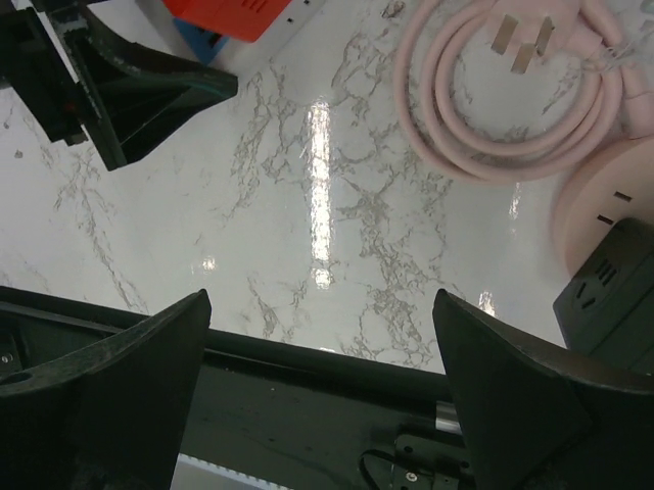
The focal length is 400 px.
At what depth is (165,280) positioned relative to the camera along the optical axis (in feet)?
1.112

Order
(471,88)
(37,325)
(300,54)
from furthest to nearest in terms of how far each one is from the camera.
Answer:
(37,325)
(300,54)
(471,88)

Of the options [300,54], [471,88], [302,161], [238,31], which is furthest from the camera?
[302,161]

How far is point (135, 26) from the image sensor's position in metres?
0.271

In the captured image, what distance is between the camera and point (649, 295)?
0.142 meters

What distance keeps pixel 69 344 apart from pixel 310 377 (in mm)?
263

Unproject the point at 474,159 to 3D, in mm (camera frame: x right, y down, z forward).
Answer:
(86, -49, 228)

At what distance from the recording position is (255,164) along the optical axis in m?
0.275

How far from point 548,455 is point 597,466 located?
1.1 centimetres

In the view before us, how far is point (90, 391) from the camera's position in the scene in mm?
74

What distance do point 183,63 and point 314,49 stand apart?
3.19 inches

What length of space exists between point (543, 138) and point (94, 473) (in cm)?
23.4

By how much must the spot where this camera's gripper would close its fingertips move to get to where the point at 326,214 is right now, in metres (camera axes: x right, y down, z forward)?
(0.003, -0.042, 0.120)

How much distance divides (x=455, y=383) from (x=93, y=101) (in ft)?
0.611

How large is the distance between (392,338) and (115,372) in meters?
0.223

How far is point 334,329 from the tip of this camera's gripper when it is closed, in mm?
154

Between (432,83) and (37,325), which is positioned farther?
(37,325)

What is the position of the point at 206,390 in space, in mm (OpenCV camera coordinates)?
(-107, 131, 360)

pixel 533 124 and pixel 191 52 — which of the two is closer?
pixel 533 124

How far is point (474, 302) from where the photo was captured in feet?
0.835

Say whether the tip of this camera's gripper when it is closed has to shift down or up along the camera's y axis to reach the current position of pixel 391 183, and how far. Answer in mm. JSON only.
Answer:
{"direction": "up", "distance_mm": 60}

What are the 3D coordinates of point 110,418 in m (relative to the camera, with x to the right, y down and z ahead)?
(-0.044, 0.036, 0.082)

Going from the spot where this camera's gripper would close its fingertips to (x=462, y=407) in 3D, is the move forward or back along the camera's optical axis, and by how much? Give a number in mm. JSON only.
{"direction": "back", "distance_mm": 30}

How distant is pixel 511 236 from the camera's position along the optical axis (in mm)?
234

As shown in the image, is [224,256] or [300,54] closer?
[300,54]

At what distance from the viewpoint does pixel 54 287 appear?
15.45 inches

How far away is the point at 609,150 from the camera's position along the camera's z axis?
0.204m
